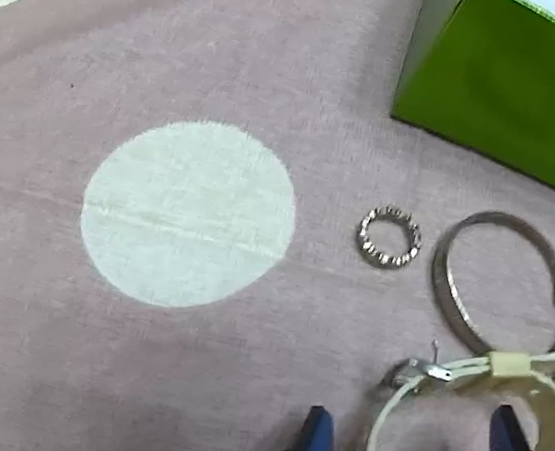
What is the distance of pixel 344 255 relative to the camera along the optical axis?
15.1 cm

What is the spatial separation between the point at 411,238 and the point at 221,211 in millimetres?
65

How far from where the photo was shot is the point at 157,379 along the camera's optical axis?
0.414 ft

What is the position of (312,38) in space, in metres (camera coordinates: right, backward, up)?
(0.011, -0.196, 0.083)

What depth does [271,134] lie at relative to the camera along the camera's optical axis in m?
0.169

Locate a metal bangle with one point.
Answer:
[496, 280]

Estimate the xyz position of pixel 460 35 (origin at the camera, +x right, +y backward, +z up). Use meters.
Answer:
(0.055, -0.137, 0.065)

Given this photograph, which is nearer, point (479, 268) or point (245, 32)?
point (479, 268)

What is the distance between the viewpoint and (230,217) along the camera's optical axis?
152 millimetres

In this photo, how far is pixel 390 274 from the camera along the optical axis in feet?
0.496

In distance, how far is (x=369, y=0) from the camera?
0.217 meters

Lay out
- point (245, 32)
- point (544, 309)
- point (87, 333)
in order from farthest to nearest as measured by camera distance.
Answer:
point (245, 32), point (544, 309), point (87, 333)

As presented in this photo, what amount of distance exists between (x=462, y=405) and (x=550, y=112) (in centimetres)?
11.1

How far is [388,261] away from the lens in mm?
149

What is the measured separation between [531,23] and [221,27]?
0.124 m

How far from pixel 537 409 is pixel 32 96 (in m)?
0.218

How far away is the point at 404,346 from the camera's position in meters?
0.140

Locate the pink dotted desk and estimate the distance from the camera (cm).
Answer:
[30, 349], 12.4 cm

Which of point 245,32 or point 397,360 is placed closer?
point 397,360
